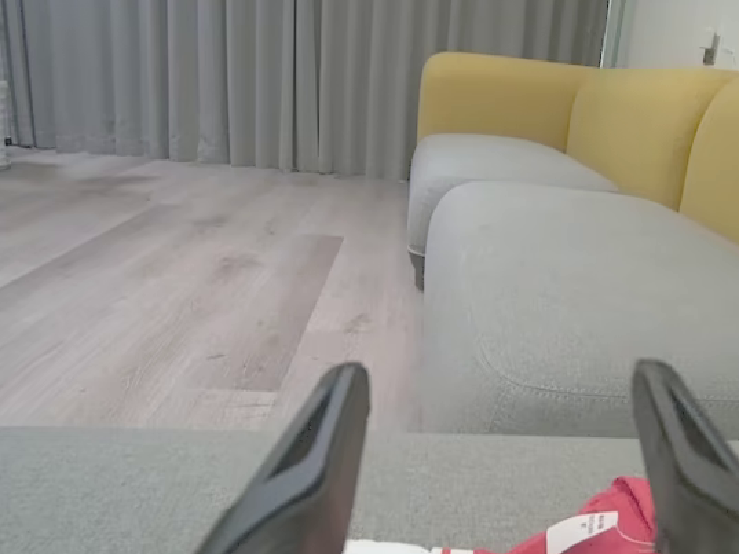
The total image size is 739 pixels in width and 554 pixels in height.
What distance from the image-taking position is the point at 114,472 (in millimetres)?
380

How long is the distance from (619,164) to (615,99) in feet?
0.824

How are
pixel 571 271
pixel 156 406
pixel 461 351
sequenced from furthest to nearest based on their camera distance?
pixel 156 406 → pixel 571 271 → pixel 461 351

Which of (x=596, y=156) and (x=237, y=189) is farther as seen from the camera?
(x=237, y=189)

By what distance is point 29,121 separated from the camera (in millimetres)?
3622

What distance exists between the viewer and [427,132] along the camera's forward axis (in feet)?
9.236

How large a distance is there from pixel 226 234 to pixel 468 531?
206.6 centimetres

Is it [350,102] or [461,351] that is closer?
[461,351]

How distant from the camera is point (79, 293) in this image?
1.719m

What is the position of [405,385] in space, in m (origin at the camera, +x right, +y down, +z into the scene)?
(0.070, 0.209, 1.293)

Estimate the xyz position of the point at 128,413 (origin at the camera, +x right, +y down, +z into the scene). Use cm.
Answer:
(-38.6, 22.5, 116.9)

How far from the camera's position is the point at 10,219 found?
7.625 feet

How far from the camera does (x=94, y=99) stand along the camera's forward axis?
3.589 m

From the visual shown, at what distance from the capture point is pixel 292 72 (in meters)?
3.515

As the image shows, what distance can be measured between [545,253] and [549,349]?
0.986 ft

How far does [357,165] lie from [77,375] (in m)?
2.483

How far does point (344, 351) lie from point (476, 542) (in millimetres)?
1140

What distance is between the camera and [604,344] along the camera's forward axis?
62.3cm

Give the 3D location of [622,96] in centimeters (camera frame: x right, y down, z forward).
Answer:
(78.0, -56.2, 202.5)

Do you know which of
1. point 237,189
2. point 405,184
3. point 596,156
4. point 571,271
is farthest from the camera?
point 405,184

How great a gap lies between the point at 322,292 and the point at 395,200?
131.9 cm

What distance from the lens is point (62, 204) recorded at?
2.555 m

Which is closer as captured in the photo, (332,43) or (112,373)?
(112,373)
